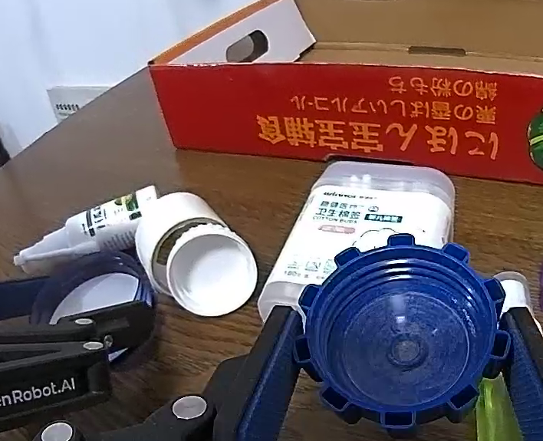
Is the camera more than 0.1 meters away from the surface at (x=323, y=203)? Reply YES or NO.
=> YES
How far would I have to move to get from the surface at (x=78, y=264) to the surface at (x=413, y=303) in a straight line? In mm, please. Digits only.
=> 192
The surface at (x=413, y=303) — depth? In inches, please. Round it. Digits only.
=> 5
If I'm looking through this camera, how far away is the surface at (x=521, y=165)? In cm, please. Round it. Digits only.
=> 23
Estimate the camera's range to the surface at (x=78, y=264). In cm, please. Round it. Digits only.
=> 25
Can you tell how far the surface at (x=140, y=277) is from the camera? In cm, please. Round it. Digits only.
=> 24
